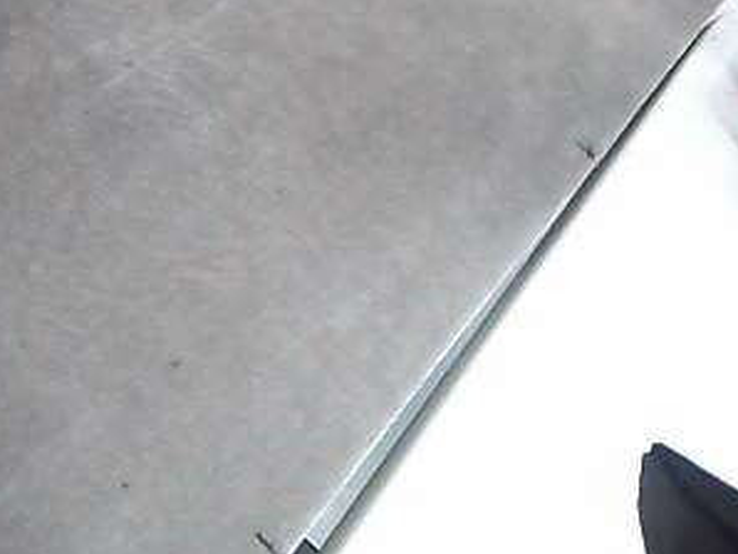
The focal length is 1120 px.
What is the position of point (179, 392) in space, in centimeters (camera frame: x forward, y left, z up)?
(34.0, 5.7, -3.5)

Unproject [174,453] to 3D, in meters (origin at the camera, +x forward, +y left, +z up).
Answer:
(0.332, 0.057, -0.052)

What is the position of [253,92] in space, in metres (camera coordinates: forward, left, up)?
(0.395, 0.041, 0.066)

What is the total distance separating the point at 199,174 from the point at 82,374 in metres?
0.082

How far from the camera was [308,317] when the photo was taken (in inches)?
14.60

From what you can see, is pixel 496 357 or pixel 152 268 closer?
pixel 152 268

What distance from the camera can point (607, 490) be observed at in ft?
1.318

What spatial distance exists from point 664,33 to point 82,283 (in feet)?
1.011

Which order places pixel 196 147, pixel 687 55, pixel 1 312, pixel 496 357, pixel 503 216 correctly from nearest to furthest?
1. pixel 1 312
2. pixel 196 147
3. pixel 496 357
4. pixel 503 216
5. pixel 687 55

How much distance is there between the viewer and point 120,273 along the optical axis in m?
0.345

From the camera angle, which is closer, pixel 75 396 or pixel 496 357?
pixel 75 396

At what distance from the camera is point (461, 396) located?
38.8cm

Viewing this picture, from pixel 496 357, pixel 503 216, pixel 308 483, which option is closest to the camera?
pixel 308 483

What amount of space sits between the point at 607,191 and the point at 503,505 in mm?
146

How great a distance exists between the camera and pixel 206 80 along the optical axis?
0.387m

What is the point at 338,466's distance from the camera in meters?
0.355

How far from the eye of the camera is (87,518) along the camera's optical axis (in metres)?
0.313

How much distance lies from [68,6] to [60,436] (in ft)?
0.487

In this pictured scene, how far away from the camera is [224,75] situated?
392mm

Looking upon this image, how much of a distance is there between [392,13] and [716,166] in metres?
0.161

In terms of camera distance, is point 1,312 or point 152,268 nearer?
point 1,312

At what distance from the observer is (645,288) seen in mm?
447

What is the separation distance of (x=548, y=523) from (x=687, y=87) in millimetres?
223
